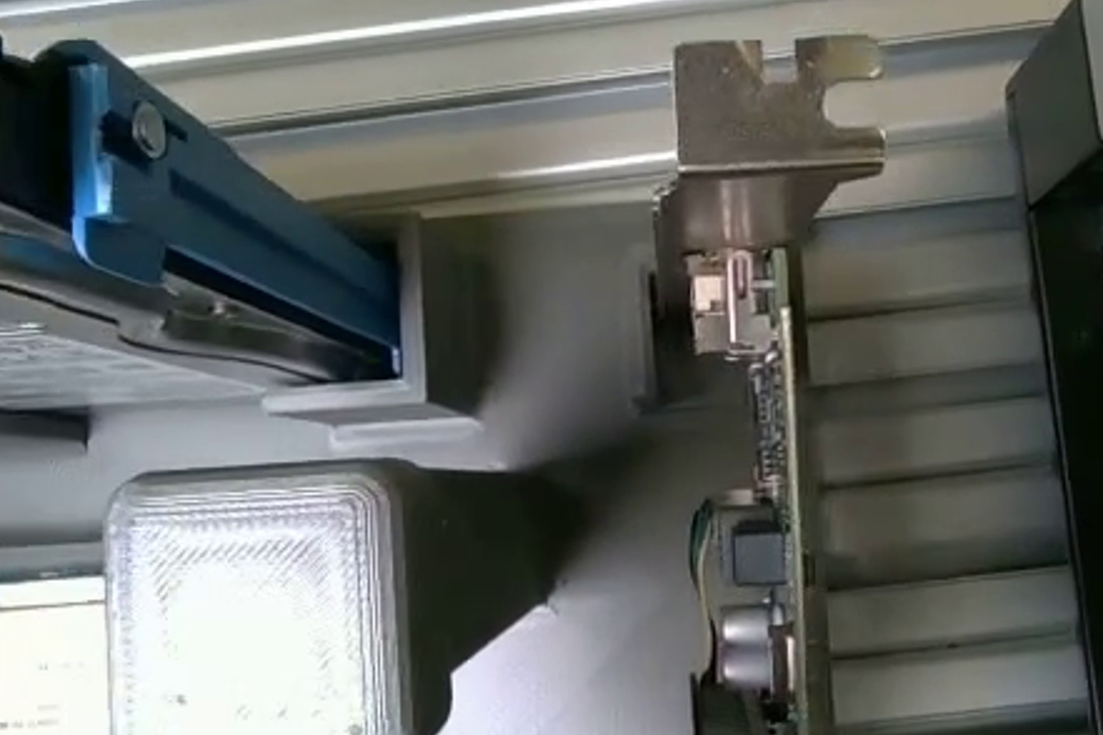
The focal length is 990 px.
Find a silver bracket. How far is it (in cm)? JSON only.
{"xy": [764, 146], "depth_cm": 11.3}
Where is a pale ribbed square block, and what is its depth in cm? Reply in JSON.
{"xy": [256, 621], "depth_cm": 8.9}
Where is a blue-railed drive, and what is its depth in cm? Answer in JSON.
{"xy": [246, 198], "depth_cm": 13.6}
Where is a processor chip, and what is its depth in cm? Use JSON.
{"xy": [18, 683], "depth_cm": 21.6}
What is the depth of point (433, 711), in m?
0.096
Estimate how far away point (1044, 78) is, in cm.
20.3
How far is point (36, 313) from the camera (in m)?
0.120
